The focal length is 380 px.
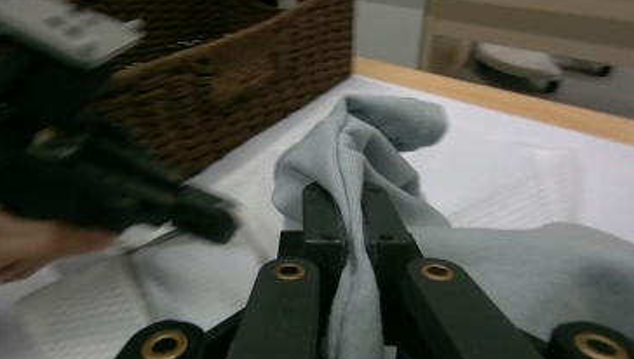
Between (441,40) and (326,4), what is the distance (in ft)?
4.06

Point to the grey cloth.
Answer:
(359, 142)

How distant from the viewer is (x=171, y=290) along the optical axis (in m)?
0.26

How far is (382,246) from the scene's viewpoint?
3.07 inches

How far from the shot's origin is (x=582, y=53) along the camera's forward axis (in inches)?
48.80

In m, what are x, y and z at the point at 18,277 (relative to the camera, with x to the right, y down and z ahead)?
(-0.164, 0.054, 0.202)

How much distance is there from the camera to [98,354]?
220mm

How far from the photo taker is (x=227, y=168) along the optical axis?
1.186ft

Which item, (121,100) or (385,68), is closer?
(121,100)

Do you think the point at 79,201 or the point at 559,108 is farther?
the point at 559,108

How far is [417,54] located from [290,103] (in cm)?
121.2

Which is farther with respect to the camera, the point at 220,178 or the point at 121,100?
the point at 220,178

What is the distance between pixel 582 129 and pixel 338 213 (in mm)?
427

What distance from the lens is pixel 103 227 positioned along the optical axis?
19.0cm

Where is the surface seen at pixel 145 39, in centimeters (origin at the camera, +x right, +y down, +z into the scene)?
(-24.4, -19.9, 53.3)

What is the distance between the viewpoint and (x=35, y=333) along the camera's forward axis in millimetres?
232

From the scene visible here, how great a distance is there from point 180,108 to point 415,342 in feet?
0.96

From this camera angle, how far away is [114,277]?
264 mm
